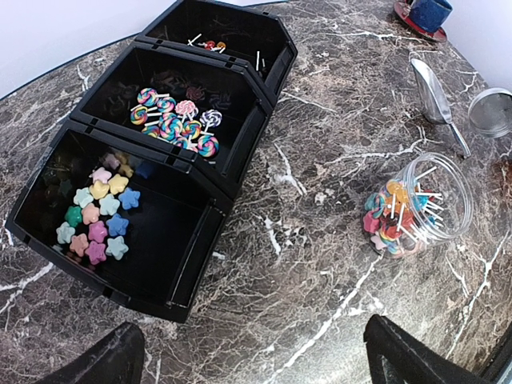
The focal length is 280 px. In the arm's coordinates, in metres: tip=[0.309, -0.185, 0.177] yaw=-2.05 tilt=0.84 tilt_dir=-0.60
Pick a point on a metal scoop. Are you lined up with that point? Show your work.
Metal scoop: pixel (436, 110)
Where the gripper would land if lowered vertically: (232, 319)
Gap right in the picture ≈ 0.295 m
Gap up in the picture ≈ 0.256 m
Picture right, in the arm's axes = (cos(yaw), sin(yaw)) = (cos(-2.05), sin(-2.05)) = (-0.461, -0.887)
Picture up, in the arm's axes = (-sin(yaw), cos(yaw)) = (0.887, -0.461)
Move = gap right × picture right + gap up × picture up = 0.295 × (-0.461, -0.887) + 0.256 × (0.887, -0.461) = (0.091, -0.380) m
New position = tip + move = (0.309, -0.185) + (0.091, -0.380) = (0.400, -0.565) m
Length of the move = √(0.091² + (-0.380)²) = 0.391 m
Lined up (within 0.02 m)? 0.391 ≥ 0.02, so no
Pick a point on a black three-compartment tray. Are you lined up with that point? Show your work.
Black three-compartment tray: pixel (189, 190)
Where the gripper would land if lowered vertically: (232, 319)
Gap right in the picture ≈ -0.042 m
Gap up in the picture ≈ 0.112 m
Picture right, in the arm's axes = (cos(yaw), sin(yaw)) = (cos(-2.05), sin(-2.05)) = (-0.461, -0.887)
Picture up, in the arm's axes = (-sin(yaw), cos(yaw)) = (0.887, -0.461)
Move = gap right × picture right + gap up × picture up = -0.042 × (-0.461, -0.887) + 0.112 × (0.887, -0.461) = (0.119, -0.014) m
New position = tip + move = (0.309, -0.185) + (0.119, -0.014) = (0.428, -0.199) m
Length of the move = √(0.119² + (-0.014)²) = 0.120 m
Lined up (within 0.02 m)? 0.120 ≥ 0.02, so no
